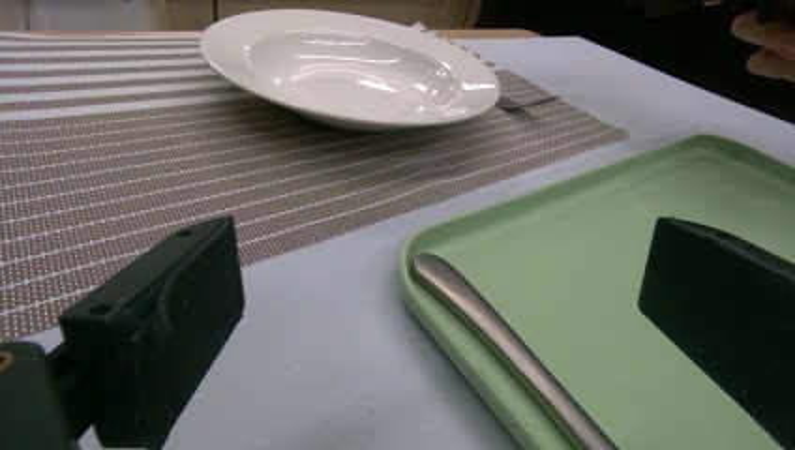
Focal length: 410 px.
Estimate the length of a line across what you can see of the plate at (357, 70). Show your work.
Actual size ≈ 19.7 cm
Opposite edges: (201, 46), (497, 96)
Size in the image = √((497 − 201)² + (96 − 46)²) = 300 px
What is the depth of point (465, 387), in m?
0.15
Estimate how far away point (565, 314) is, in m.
0.18
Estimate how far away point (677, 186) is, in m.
0.30
